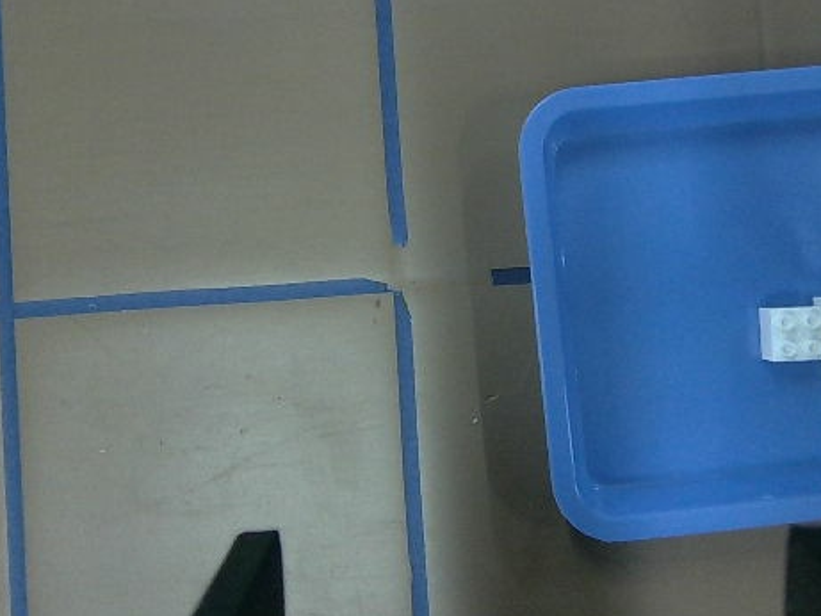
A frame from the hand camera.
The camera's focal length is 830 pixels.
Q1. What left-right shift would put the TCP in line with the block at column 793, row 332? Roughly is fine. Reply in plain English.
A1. Roughly 17 cm to the right for the block at column 793, row 332.

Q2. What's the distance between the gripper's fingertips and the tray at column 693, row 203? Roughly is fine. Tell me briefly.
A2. Estimated at 38 cm.

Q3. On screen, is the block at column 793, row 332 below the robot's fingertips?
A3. No.

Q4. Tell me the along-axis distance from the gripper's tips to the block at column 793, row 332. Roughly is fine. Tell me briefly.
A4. Approximately 33 cm.

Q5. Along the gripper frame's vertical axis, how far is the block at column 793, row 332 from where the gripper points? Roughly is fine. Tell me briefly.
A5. It's 3 cm down in the gripper's frame.

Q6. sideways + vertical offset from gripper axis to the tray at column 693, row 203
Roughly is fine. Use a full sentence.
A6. The gripper should go 12 cm to the right and 4 cm up.

